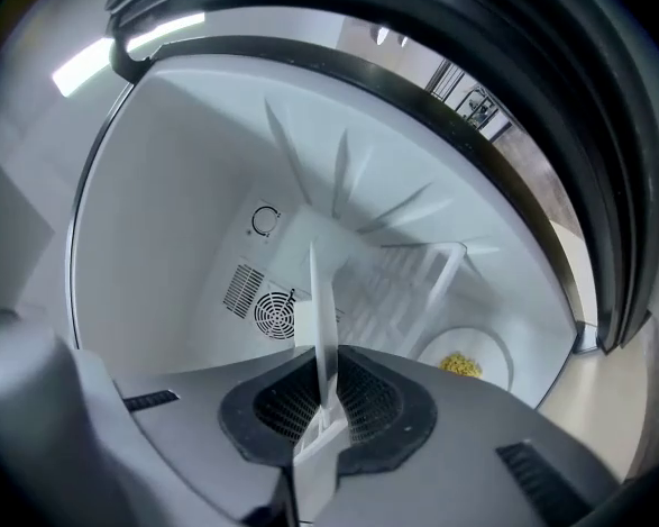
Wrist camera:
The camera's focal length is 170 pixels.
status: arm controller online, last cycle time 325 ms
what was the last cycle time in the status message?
325 ms

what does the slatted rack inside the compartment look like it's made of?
it looks like white plastic.

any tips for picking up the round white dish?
keep it level so nothing spills

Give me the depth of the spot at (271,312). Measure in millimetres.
256

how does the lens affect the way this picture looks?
it's a wide fisheye-style view, so straight edges look curved and the corners go dark.

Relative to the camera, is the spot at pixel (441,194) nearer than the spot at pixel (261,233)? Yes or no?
Yes

